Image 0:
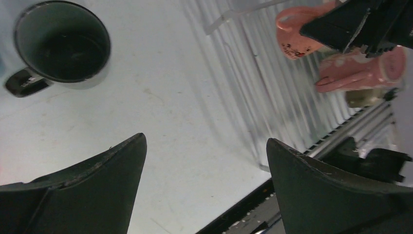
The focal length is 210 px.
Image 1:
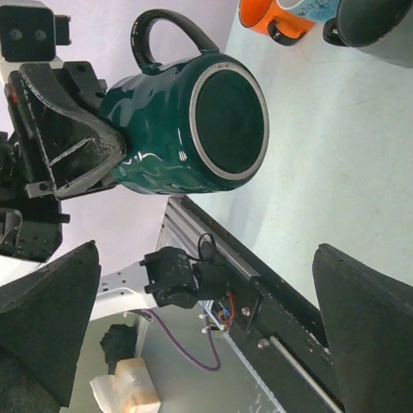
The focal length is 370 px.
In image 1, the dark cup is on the right.
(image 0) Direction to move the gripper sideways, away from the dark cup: right.
